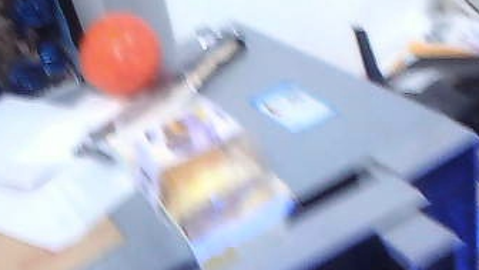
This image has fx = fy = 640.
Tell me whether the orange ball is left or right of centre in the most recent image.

Left

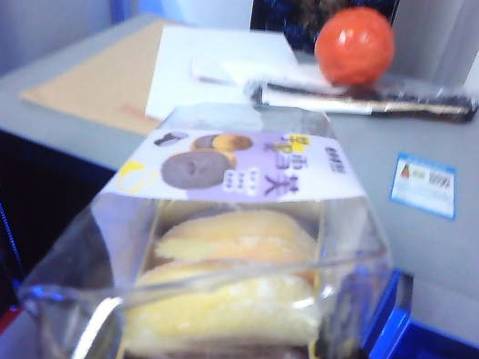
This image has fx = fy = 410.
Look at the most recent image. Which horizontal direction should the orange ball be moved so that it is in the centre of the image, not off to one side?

Left

